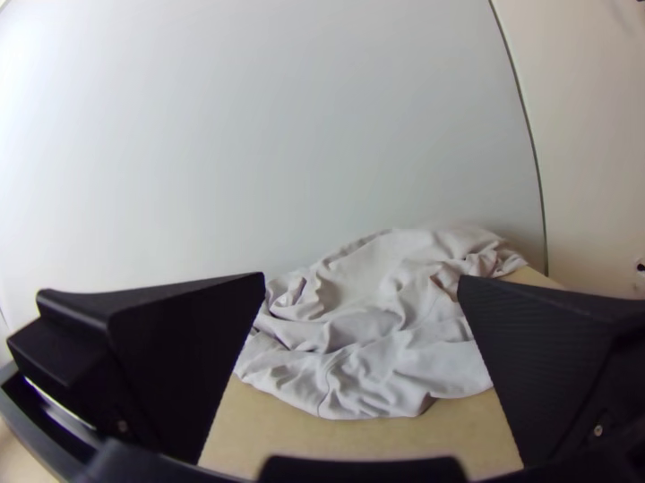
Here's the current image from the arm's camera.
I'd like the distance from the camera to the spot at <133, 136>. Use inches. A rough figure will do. 21 in.
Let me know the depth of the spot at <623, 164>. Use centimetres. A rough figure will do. The depth is 58 cm.
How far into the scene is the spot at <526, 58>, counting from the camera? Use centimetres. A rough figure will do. Approximately 50 cm.
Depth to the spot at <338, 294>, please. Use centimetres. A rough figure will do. Looks like 43 cm.
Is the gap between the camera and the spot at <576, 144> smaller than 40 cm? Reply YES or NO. NO
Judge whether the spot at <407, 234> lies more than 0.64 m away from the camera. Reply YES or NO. NO
